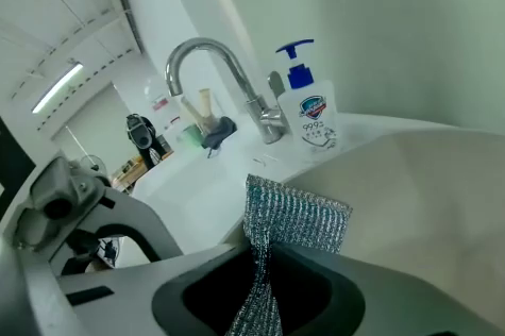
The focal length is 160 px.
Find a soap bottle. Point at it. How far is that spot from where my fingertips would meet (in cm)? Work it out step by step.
Where the fingertips would meet: at (252, 241), depth ≈ 10.7 cm
Soap bottle: at (309, 110), depth ≈ 19.6 cm
Forward = object depth − fingertip depth = 19.6 − 10.7 = 8.9 cm
Right of the fingertips ≈ 6.7 cm
Down from the fingertips ≈ -12.5 cm
Distance = √(forward² + right² + down²) = √(8.9² + 6.7² + (-12.5)²) = 16.7 cm
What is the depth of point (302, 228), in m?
0.11
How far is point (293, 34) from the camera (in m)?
0.34
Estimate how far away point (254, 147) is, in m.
0.41
